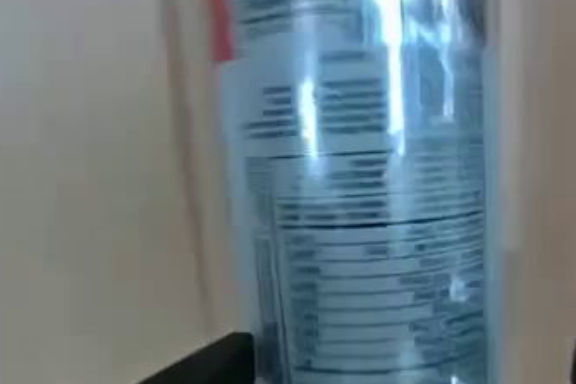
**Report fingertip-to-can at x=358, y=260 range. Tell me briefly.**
I'd put it at 30 millimetres.

